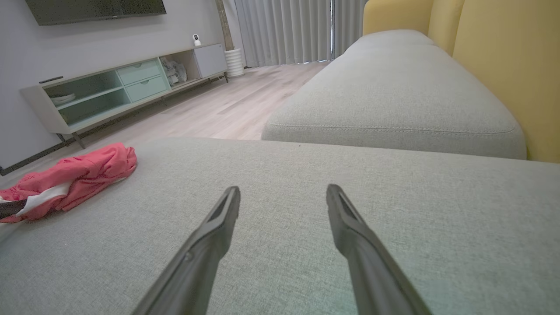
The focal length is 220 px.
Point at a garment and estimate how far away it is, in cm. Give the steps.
Position in the image: (75, 176)
Opposite edges: (57, 162), (76, 206)
Size in the image = √((76 − 57)² + (206 − 162)²) = 48 px
Actual size ≈ 6.4 cm
Distance from the camera = focal length × actual size / size in the image = 220 × 6.4 / 48 = 29.3 cm
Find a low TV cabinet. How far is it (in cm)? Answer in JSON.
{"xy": [118, 87], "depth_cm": 185.6}
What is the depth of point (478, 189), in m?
0.19
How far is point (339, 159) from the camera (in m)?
0.28
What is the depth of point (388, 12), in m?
2.01
